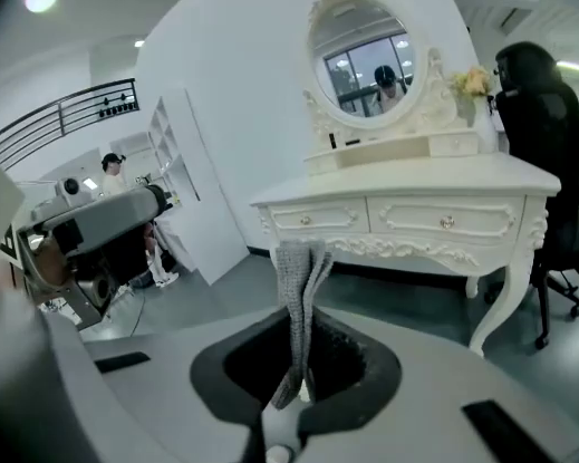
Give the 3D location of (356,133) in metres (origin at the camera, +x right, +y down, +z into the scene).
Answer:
(0.295, -0.442, 0.650)

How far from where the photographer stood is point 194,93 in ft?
3.77

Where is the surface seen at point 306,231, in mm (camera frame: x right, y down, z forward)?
(59, 0, 596)

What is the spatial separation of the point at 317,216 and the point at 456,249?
0.41m

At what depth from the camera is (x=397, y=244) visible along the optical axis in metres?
0.42

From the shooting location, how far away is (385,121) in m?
0.55

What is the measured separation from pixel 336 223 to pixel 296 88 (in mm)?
742

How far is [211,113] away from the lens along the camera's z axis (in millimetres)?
1156

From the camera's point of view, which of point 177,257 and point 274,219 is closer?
point 274,219

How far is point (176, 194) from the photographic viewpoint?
1.88 meters

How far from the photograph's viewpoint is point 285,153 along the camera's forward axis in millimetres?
962

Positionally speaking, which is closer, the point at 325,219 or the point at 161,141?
the point at 325,219

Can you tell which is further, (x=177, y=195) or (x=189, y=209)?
(x=177, y=195)

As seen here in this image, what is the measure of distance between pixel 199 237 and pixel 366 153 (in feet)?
5.04

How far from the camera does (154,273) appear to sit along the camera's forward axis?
1764mm

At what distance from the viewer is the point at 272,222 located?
2.325 ft

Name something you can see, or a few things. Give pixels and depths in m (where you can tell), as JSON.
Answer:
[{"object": "black office chair", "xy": [546, 160]}, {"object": "oval mirror", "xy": [368, 65]}, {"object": "grey knitted cloth", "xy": [302, 281], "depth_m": 0.102}]

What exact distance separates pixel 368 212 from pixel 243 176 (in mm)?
1131
